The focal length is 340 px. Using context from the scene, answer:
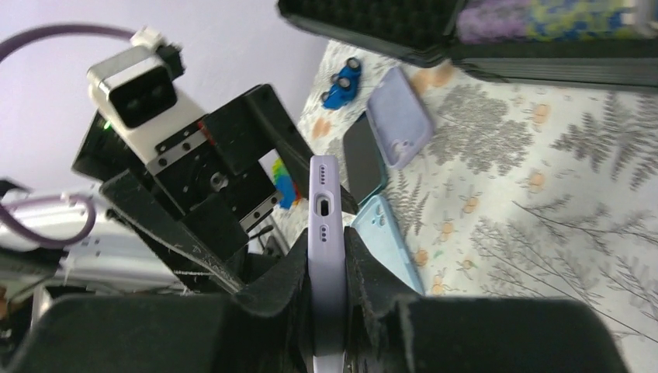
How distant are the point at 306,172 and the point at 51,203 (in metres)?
0.33

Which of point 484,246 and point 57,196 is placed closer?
point 484,246

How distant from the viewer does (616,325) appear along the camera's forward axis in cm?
20.3

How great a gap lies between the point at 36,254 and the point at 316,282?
50.6 centimetres

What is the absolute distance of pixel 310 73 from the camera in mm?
855

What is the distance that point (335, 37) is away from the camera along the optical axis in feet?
1.29

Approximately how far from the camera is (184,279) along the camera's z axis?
240 mm

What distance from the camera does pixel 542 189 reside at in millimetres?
260

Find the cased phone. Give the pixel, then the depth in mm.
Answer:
(324, 203), 126 mm

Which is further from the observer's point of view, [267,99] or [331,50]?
[331,50]

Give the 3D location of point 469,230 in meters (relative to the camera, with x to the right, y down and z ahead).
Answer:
(0.127, 0.037, 0.309)

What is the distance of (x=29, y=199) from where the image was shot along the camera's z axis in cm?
38.6

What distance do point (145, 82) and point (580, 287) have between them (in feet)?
1.03

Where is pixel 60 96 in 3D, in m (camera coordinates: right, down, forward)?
(-0.553, -0.191, 0.676)

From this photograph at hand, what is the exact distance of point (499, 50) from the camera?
0.27 metres

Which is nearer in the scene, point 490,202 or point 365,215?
point 490,202

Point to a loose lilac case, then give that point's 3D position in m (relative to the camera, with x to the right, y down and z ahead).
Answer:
(399, 116), at (0.087, -0.095, 0.436)

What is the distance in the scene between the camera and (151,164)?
230mm

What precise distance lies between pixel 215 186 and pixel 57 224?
0.25 meters
